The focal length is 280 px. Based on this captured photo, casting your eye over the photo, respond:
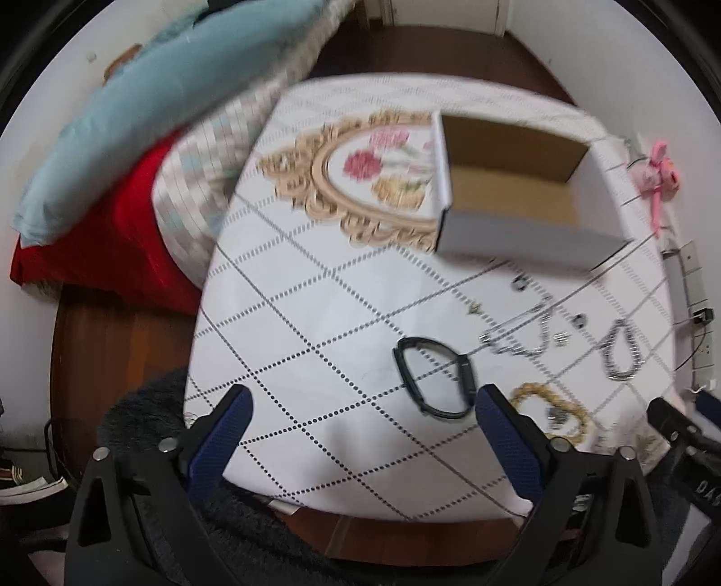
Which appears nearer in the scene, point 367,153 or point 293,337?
point 293,337

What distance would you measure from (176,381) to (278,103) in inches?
16.35

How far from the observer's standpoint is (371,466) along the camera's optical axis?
0.640 ft

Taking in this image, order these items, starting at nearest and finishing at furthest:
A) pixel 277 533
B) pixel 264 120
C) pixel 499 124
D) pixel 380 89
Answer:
1. pixel 277 533
2. pixel 499 124
3. pixel 380 89
4. pixel 264 120

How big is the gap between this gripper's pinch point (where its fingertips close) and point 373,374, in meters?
0.09

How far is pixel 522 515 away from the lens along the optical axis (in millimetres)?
164

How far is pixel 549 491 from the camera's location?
0.152 ft

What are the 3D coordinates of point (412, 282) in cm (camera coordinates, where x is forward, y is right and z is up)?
(23.1, 4.2, 2.0)

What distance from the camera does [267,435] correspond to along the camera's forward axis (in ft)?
0.69

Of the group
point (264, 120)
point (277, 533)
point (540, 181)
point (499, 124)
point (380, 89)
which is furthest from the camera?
point (264, 120)

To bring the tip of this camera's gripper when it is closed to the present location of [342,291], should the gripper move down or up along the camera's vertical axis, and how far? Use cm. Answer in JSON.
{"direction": "up", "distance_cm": 4.7}

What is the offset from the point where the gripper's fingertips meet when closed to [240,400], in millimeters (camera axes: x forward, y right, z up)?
(-36, -47, -2)

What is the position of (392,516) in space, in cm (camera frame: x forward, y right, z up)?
(18.0, 2.5, -17.5)

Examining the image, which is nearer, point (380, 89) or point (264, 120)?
point (380, 89)

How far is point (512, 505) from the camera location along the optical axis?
0.17 metres

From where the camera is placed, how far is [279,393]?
0.22 meters

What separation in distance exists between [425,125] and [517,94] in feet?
0.67

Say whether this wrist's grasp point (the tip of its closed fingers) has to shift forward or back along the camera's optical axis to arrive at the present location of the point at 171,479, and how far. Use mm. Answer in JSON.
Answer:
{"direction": "back", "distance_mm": 81}

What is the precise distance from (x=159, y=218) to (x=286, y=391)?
28.8 centimetres

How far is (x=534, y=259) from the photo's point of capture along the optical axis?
219 millimetres

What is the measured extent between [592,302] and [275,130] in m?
0.43

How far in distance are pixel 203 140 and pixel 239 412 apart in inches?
15.29

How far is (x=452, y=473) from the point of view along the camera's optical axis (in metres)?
0.18

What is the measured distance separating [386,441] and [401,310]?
10.7 cm

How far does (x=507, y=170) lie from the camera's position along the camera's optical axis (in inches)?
9.79

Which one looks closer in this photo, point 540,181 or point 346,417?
point 346,417

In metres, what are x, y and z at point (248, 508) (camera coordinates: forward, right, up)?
(0.182, -0.101, -0.179)
